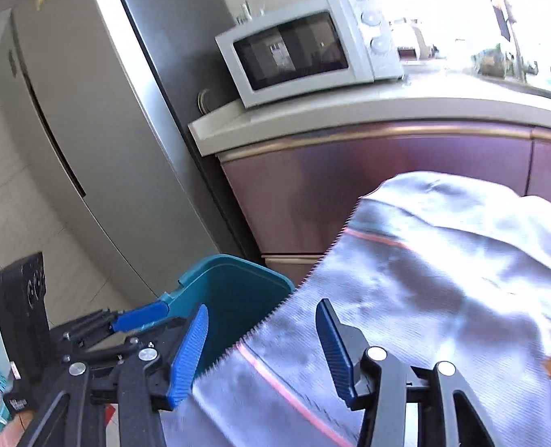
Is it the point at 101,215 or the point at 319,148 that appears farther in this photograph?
the point at 101,215

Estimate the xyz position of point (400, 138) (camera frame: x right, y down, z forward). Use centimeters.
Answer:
(22.9, -16.0, 39.9)

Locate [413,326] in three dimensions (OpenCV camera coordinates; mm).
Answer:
(94, 66, 138)

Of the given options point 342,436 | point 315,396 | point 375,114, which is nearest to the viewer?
point 342,436

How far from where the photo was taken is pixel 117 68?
1.233 feet

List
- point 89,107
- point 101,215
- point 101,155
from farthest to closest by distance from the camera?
point 101,215 > point 101,155 > point 89,107

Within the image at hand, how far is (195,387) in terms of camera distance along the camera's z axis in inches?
5.78

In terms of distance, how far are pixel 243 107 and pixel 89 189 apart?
0.58 meters

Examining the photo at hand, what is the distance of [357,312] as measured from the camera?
164mm

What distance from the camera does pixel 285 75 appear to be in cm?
58.2

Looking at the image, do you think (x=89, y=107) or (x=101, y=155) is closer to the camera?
(x=89, y=107)

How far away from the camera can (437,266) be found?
0.520 feet

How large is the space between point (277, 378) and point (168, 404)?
4.06 inches

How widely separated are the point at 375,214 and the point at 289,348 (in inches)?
5.77

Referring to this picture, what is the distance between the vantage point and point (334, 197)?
20.93 inches

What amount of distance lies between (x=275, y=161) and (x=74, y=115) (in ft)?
1.93

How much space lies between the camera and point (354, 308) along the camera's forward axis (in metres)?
0.17

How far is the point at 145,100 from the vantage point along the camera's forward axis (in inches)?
17.06

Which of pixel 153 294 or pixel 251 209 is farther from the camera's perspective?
pixel 153 294

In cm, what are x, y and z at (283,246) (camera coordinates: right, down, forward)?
(2.1, 6.2, 68.4)

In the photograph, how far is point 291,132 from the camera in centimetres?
47.3

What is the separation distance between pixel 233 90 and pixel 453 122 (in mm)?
648

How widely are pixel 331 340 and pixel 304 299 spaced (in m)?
0.10
